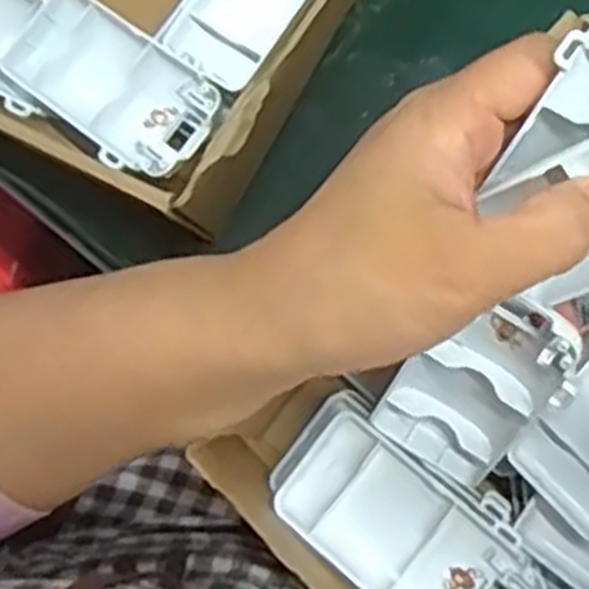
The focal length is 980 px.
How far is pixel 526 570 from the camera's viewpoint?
1.091 ft

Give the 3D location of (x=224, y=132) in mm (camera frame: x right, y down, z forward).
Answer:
(-23, -57, 341)

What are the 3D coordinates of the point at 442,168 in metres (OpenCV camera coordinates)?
(0.041, -0.035, 0.268)

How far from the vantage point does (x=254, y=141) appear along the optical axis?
0.35 m

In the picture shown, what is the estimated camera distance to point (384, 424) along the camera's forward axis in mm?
361

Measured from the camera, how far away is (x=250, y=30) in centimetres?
40.3

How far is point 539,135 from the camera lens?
0.29 metres

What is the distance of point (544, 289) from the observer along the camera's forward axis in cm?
30.5

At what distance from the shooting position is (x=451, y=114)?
0.27 m

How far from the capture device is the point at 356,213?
0.892 feet

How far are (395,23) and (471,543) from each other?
8.39 inches

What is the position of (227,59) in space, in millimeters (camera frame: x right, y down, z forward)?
(-27, -96, 398)

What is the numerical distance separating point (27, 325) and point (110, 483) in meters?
0.21

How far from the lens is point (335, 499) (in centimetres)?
36.0
